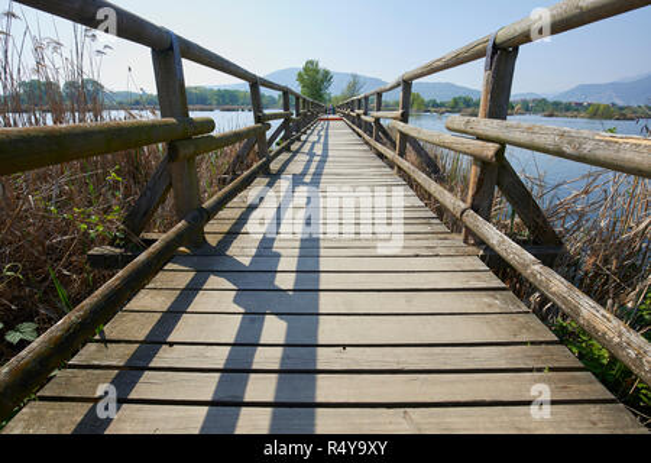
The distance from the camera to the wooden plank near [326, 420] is 108.3 centimeters.
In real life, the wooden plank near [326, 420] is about 175.0 centimeters long.
